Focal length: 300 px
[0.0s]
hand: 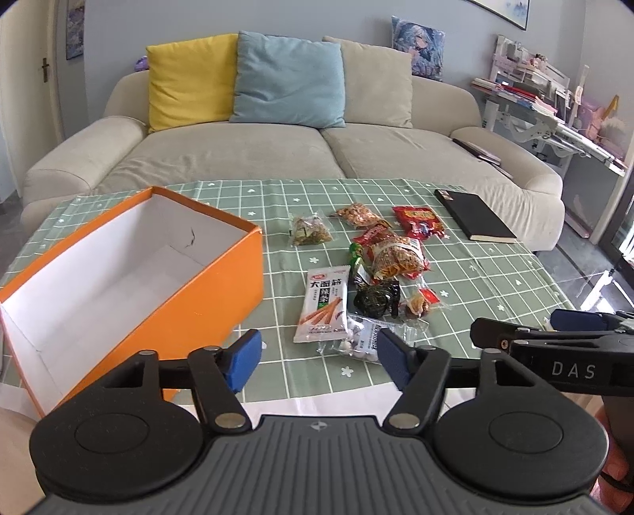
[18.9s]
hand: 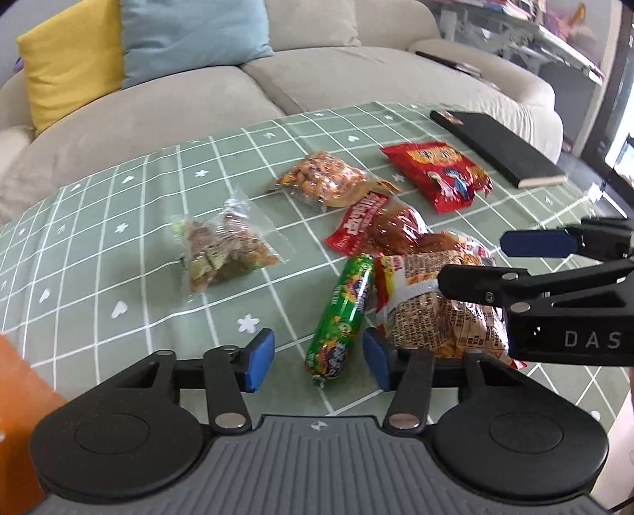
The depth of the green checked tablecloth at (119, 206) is 10.2 in.
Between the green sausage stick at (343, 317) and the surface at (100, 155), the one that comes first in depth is the green sausage stick at (343, 317).
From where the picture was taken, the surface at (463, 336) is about 5.1 in away.
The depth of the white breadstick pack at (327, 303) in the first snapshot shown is 14.3 in.
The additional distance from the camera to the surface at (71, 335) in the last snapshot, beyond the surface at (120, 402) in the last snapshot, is 4.2 in.
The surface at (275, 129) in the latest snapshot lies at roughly 14.0 in from the camera.
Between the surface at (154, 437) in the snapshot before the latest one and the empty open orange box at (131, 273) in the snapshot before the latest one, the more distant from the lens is the empty open orange box at (131, 273) in the snapshot before the latest one.
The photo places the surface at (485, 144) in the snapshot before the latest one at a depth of 44.7 in.
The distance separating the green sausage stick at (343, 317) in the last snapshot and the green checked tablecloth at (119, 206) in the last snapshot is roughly 10.3 in.
